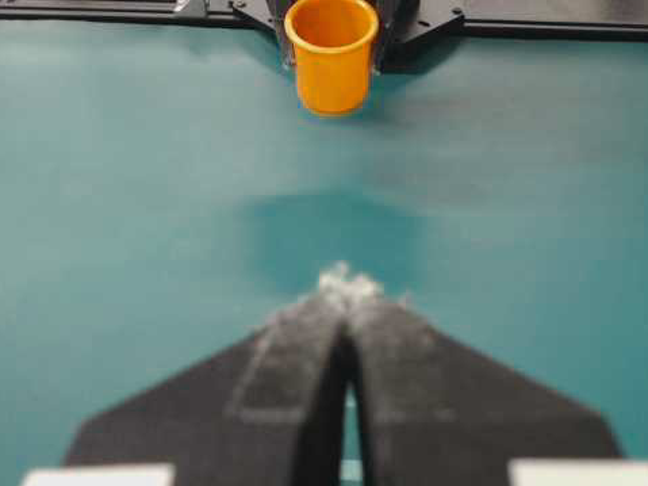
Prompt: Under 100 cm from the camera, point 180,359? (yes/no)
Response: Yes.

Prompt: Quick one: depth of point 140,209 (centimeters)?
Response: ~52.7 cm.

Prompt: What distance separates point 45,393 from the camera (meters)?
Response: ~0.416 m.

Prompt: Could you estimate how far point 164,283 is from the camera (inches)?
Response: ~18.7 in.

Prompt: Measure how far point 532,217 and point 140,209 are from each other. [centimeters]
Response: ~23.2 cm.

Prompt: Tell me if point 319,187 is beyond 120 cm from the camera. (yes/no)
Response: No.

